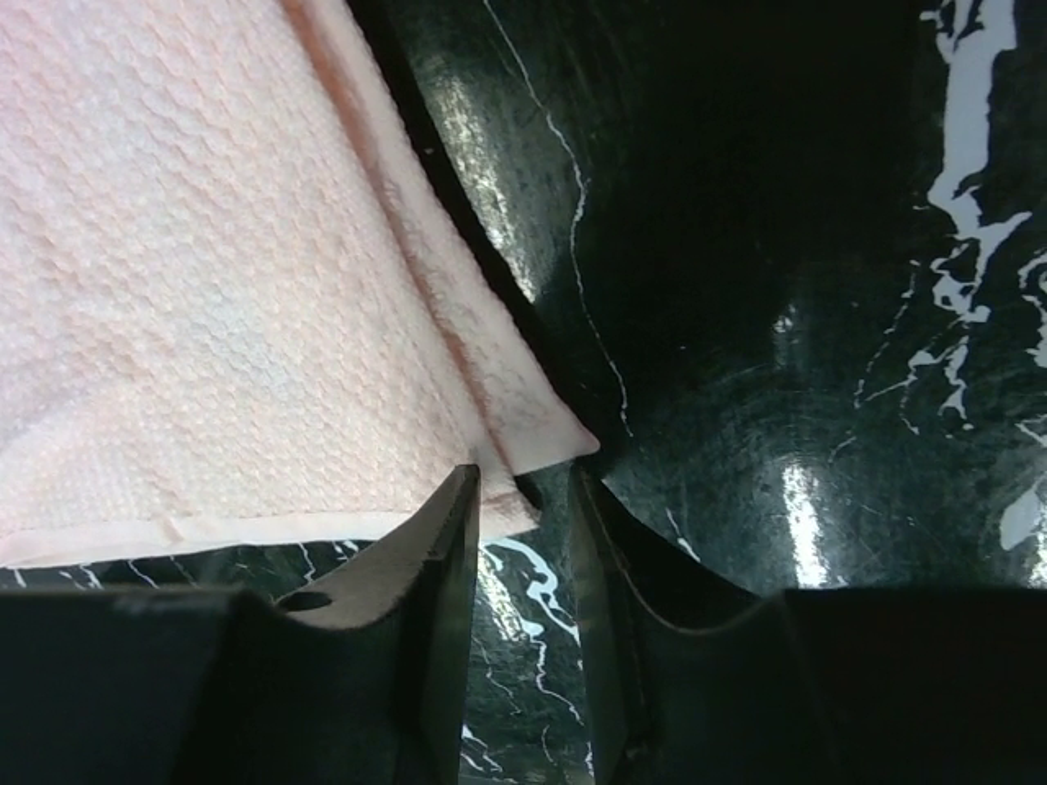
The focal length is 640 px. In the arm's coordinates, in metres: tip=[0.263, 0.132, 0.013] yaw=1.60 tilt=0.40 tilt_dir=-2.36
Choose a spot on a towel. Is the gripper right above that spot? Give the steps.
Towel: at (259, 344)
Going straight down, the gripper lands at: (529, 468)
Offset right in the picture ≈ -0.066 m
Offset up in the picture ≈ 0.026 m
Picture right, in the arm's axes = (cos(yaw), sin(yaw)) = (cos(1.60), sin(1.60)) = (-0.029, 1.000)
Picture up, in the arm's axes = (-sin(yaw), cos(yaw)) = (-1.000, -0.029)
Move = offset right × picture right + offset up × picture up = -0.066 × (-0.029, 1.000) + 0.026 × (-1.000, -0.029) = (-0.024, -0.067) m
Target = tip + move = (0.263, 0.132) + (-0.024, -0.067) = (0.239, 0.065) m
Distance to move = √((-0.024)² + (-0.067)²) = 0.071 m
Lined up (within 0.02 m)? 0.071 ≥ 0.02, so no
